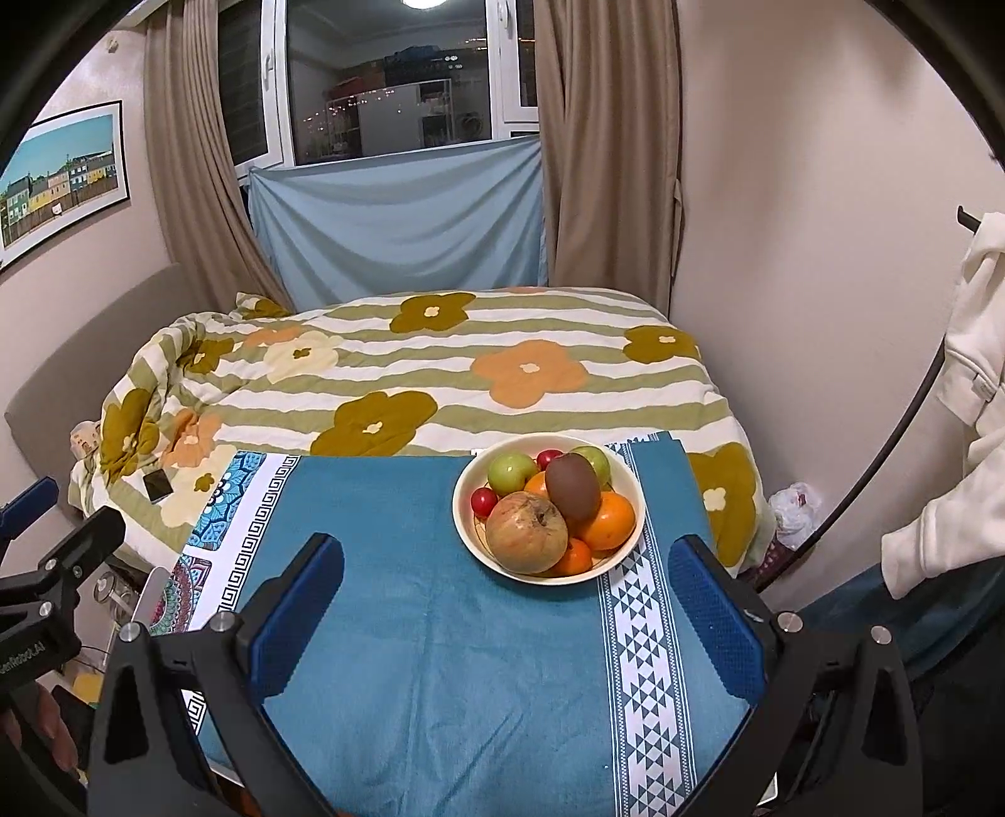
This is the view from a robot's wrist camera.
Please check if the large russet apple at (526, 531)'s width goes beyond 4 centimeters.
yep
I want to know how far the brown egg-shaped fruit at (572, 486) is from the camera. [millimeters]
Approximately 342 millimeters.
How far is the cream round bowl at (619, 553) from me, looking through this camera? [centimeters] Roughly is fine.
34 centimeters from the camera.
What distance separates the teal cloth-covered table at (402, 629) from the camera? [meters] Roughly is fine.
Maybe 0.32 meters.
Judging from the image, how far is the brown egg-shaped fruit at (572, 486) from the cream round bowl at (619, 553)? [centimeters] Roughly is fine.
roughly 8 centimeters
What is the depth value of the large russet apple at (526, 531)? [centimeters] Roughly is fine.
30 centimeters or so.
